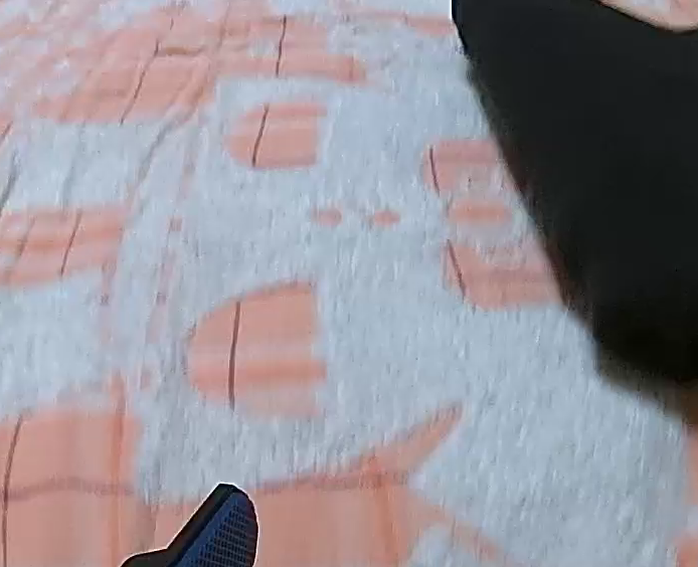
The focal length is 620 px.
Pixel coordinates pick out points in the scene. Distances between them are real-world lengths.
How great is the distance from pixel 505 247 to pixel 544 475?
0.313 ft

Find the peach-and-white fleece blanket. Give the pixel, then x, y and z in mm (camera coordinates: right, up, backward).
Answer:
(103, 289), at (-93, -1, -218)

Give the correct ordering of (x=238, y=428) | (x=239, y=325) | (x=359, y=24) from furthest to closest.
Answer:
(x=359, y=24), (x=239, y=325), (x=238, y=428)

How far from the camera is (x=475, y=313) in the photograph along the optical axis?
7.99 inches

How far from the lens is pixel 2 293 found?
0.220 metres

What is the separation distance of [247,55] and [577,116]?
0.677ft

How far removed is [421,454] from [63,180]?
0.683 ft

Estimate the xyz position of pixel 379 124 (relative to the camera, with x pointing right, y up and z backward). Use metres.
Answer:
(0.012, 0.075, -0.287)

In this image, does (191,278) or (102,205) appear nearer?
(191,278)

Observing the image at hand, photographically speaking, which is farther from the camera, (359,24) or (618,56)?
(359,24)

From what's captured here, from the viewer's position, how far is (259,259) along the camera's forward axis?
225 mm

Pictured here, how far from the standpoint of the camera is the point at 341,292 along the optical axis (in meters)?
0.212

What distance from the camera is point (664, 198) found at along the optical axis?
0.530 feet

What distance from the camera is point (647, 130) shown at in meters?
0.178

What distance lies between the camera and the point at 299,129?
0.283 meters

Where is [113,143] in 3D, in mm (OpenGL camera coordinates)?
(-118, 68, -284)

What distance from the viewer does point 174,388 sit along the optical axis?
7.36 inches

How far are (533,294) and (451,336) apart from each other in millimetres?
36
